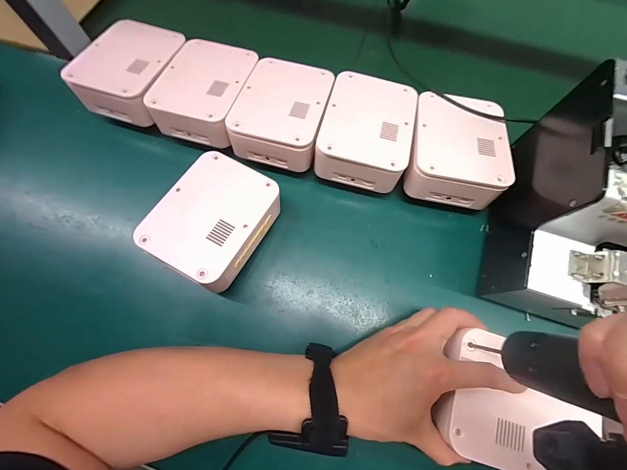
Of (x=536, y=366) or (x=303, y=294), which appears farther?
(x=303, y=294)

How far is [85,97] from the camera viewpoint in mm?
341

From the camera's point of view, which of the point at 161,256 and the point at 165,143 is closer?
the point at 161,256

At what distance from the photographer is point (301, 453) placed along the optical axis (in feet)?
0.852

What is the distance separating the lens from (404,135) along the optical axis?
12.26 inches

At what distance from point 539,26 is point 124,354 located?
86.5 centimetres

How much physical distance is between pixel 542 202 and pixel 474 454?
0.228 meters

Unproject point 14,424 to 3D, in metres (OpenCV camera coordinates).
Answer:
(-0.216, 0.137, 0.208)

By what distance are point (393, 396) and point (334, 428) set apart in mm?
50

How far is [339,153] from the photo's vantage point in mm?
298

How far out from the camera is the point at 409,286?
0.320 m

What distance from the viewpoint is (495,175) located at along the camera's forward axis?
0.942 feet

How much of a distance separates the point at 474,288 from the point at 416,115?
7.96 inches

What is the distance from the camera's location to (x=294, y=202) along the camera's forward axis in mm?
347

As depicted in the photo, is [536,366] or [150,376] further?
[150,376]

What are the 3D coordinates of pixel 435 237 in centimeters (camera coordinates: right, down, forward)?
(14.2, 0.3, 33.4)

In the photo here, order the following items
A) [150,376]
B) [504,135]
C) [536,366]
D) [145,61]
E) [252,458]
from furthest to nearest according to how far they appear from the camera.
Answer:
[145,61], [504,135], [252,458], [150,376], [536,366]

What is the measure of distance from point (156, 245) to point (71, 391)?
129 mm

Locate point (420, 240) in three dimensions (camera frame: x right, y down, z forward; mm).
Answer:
(125, 6, 334)

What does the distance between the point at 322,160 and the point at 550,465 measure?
0.286m

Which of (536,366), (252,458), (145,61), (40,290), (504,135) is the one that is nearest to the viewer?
(536,366)

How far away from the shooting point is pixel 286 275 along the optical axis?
321 mm

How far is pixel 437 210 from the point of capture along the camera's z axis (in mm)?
345
